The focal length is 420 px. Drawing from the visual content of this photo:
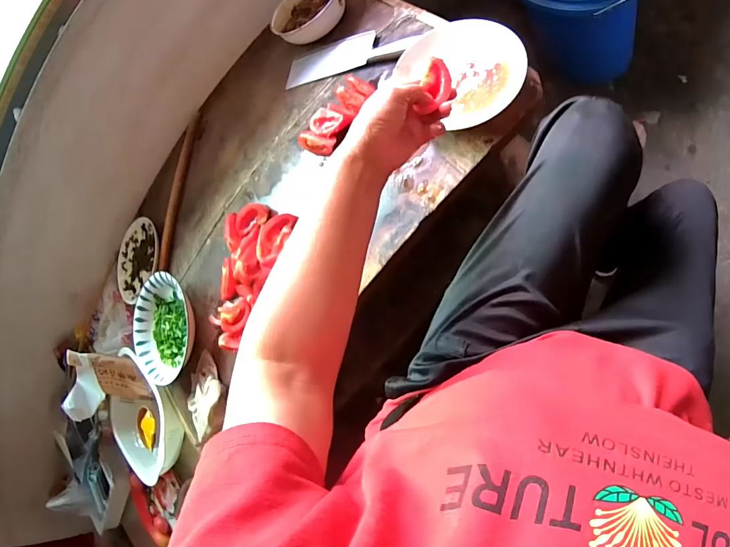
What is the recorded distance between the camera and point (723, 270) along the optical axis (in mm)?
722

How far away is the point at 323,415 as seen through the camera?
0.30 m

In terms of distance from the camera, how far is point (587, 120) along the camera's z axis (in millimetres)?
323

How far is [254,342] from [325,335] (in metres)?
0.06

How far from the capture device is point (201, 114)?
824mm

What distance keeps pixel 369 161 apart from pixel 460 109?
19.6cm

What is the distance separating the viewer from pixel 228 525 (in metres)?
0.18

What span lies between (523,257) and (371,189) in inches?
5.93

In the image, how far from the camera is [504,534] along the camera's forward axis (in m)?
0.15

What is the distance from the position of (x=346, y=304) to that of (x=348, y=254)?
42mm

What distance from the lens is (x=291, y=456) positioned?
0.23 metres

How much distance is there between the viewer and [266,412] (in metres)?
0.26

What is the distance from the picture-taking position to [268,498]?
0.20 m

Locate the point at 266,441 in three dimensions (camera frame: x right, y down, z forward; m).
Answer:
(-0.063, 0.098, 0.229)

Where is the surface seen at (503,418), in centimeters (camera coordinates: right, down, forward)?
(7.3, 7.9, 20.5)

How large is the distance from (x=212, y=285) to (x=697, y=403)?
735 millimetres

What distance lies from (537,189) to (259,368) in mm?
287

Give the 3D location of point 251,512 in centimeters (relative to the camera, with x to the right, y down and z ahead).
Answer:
(-6.7, 12.1, 18.7)
